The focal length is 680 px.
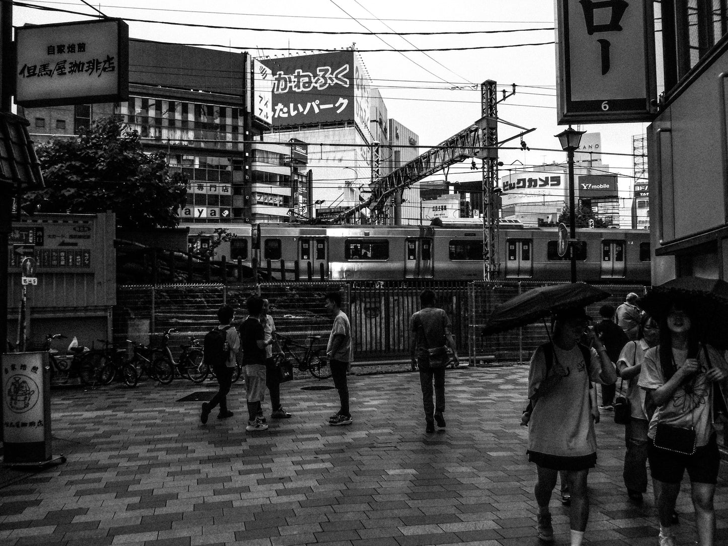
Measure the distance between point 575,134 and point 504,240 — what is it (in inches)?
483

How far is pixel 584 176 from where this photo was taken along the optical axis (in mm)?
78875

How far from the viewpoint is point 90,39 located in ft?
30.1

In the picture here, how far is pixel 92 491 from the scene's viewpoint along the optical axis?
6.46 metres

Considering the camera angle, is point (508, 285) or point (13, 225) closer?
point (13, 225)

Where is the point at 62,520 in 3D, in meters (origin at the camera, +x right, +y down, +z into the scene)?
(-2.49, 2.04, 5.61)

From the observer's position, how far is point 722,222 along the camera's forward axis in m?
7.48

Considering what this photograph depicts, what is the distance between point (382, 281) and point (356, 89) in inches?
2440

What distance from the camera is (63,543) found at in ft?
16.5

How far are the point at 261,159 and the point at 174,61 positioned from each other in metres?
12.0

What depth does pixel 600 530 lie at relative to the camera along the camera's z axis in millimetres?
5160

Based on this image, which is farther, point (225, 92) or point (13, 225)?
point (225, 92)

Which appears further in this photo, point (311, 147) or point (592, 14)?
point (311, 147)

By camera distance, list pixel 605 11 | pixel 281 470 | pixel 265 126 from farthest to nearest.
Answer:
pixel 265 126
pixel 605 11
pixel 281 470

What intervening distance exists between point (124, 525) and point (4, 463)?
9.47 feet

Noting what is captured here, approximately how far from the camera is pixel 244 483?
258 inches

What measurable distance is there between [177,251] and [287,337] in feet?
25.3

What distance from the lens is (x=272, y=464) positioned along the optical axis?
732 centimetres

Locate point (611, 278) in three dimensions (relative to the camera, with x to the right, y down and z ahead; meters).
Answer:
(11.26, 0.26, 30.88)

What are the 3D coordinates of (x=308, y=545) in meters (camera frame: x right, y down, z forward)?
(-0.40, 1.96, 4.88)

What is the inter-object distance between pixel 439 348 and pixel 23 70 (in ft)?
21.5

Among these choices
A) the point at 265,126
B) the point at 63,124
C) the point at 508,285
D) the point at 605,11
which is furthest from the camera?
the point at 265,126

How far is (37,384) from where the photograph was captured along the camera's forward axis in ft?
24.4
